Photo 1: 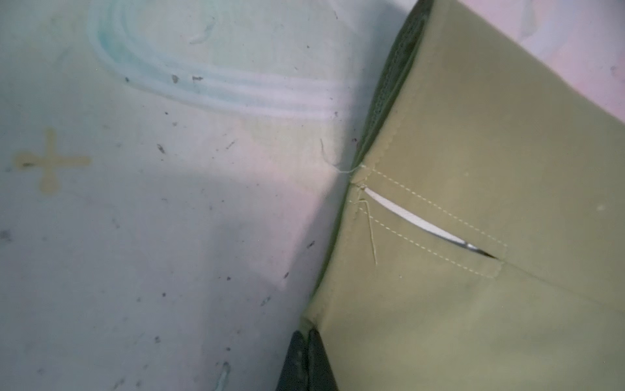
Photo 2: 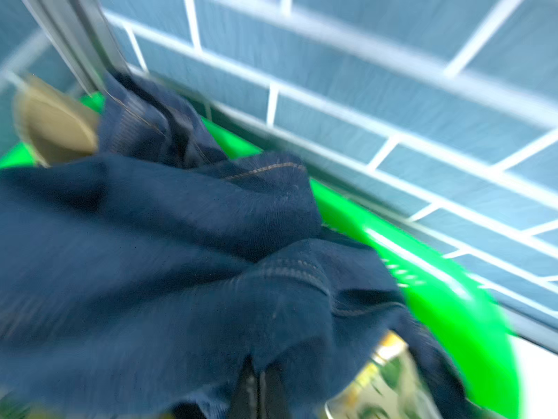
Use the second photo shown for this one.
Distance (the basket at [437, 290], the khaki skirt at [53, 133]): 0.329 m.
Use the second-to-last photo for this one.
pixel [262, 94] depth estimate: 0.100 m.
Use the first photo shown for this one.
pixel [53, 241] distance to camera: 0.082 m.
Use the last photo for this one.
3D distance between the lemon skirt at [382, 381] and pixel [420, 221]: 0.169 m.
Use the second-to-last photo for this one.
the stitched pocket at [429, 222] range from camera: 0.104 m.
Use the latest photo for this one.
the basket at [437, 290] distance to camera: 0.197 m.
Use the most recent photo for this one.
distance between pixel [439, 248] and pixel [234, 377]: 0.288 m.
